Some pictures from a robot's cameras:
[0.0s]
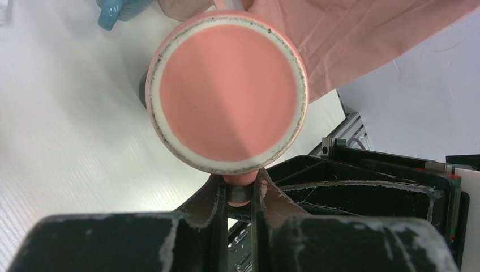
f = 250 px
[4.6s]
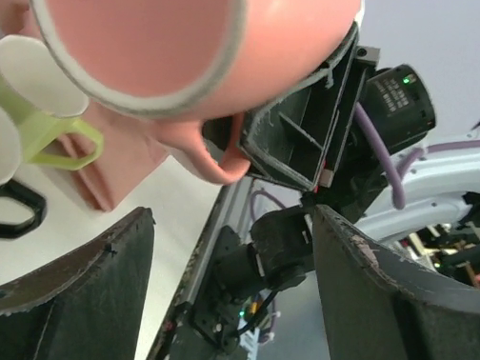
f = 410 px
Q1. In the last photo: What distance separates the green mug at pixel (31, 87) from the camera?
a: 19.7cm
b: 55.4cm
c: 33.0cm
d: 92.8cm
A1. c

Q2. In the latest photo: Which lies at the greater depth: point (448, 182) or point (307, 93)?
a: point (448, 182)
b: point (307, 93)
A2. a

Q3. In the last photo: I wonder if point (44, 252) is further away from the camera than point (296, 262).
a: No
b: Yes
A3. a

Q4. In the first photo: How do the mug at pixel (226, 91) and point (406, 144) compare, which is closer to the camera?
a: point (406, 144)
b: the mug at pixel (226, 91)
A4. b

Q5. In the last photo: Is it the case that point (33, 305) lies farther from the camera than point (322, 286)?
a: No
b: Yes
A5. a

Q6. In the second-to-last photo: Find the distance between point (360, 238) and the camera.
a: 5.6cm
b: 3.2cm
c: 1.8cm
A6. b

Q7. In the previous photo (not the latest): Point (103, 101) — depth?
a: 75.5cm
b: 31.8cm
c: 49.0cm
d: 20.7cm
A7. b

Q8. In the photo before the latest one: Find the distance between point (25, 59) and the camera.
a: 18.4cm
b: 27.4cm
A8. b

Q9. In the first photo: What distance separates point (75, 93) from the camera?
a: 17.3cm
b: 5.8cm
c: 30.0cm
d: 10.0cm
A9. c

